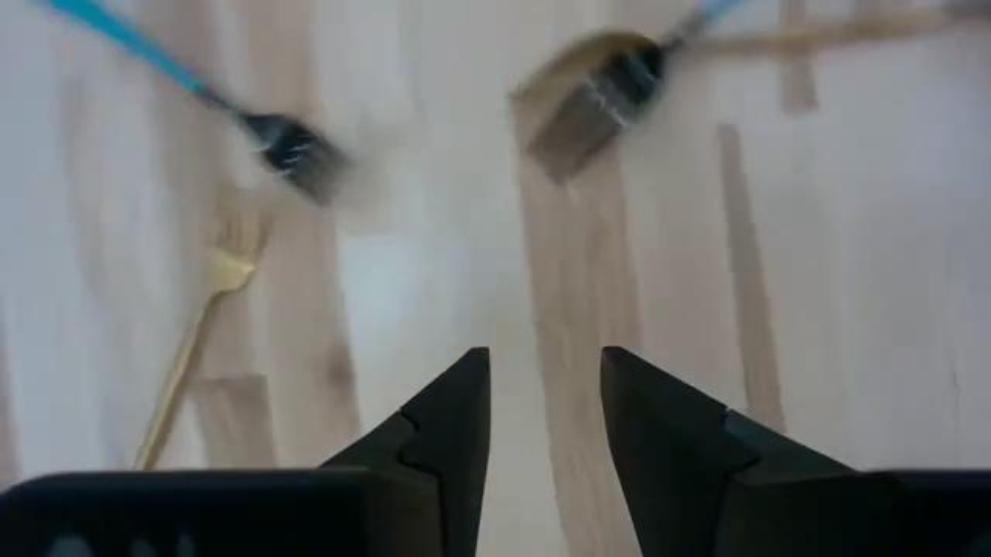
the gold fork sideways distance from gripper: left 13.6 centimetres
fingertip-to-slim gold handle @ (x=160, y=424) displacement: left 17.7 centimetres, then down 9.2 centimetres, then forward 10.8 centimetres
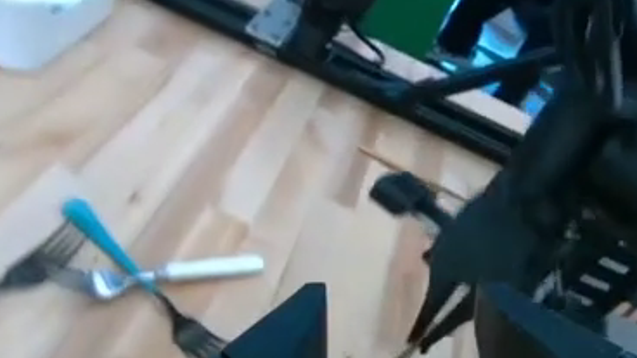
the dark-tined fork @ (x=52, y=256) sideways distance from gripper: left 23.6 centimetres
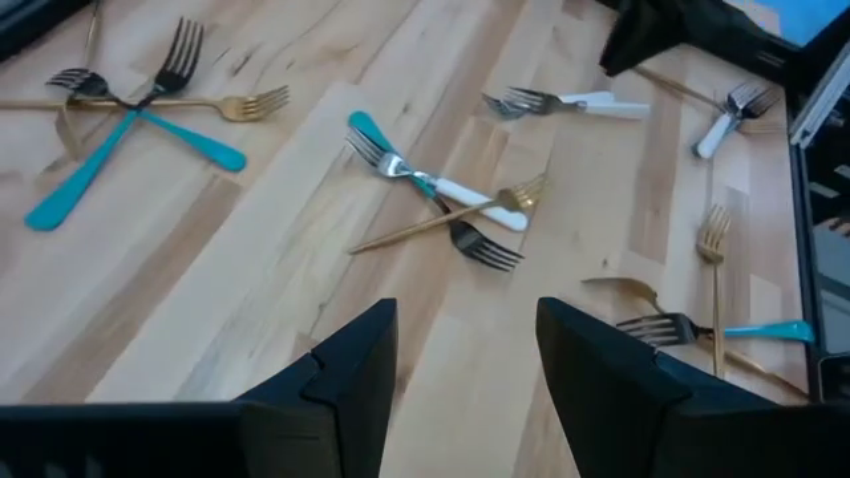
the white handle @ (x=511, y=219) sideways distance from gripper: right 6.1 centimetres
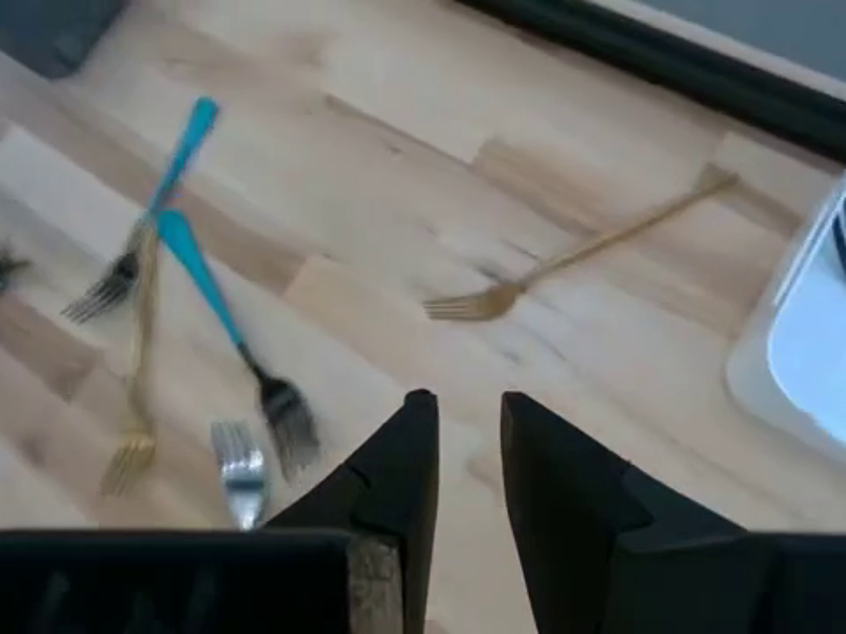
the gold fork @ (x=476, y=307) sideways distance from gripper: right 2.2 centimetres
